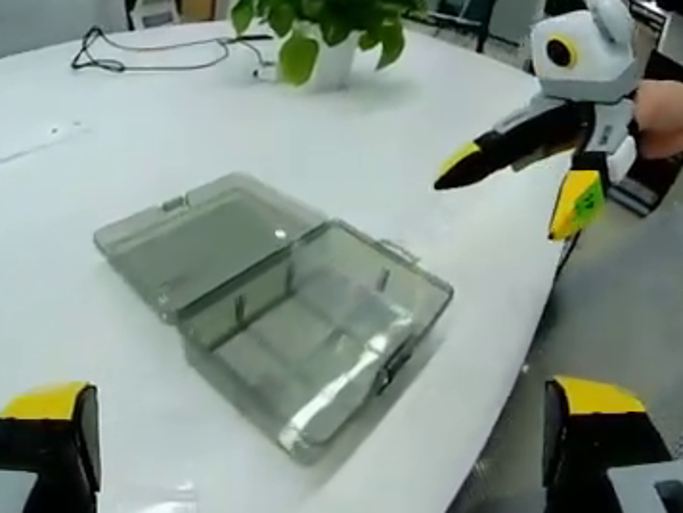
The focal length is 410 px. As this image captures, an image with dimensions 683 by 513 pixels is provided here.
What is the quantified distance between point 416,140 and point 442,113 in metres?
0.190

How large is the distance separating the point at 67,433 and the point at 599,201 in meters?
0.257

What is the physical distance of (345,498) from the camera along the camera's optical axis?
206mm

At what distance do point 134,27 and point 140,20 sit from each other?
0.244ft

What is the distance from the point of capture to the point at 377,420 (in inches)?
9.94

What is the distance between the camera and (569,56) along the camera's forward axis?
0.229 meters

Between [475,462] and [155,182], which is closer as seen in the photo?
[475,462]

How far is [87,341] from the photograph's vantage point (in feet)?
0.786

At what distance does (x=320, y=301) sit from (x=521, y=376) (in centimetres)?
18.1

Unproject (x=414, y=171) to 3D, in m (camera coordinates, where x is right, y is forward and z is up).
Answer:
(0.099, 0.531, 0.114)

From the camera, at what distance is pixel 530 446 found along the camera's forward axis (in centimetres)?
23.8

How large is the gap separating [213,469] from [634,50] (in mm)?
408

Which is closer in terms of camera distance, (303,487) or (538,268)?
(303,487)

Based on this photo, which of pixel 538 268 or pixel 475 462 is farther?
pixel 538 268

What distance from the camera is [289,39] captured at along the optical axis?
618 millimetres

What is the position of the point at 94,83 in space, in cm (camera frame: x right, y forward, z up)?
(-44.9, 58.3, 30.5)

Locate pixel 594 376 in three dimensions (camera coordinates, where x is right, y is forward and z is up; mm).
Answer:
(185, 245, -92)

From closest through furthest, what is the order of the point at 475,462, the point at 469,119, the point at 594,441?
the point at 594,441 → the point at 475,462 → the point at 469,119

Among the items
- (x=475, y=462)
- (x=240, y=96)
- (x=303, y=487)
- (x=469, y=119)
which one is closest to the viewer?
(x=303, y=487)

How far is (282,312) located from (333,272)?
6.5cm

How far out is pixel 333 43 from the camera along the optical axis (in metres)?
0.642

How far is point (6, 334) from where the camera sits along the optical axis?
218 millimetres

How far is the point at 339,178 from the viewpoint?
0.475m
